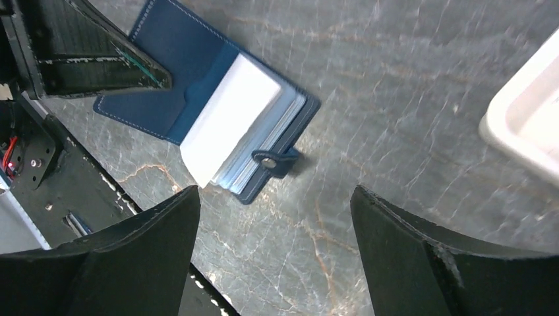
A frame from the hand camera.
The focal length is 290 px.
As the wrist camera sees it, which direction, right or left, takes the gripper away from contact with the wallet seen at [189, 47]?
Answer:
right
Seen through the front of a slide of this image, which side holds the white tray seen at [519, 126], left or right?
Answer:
right
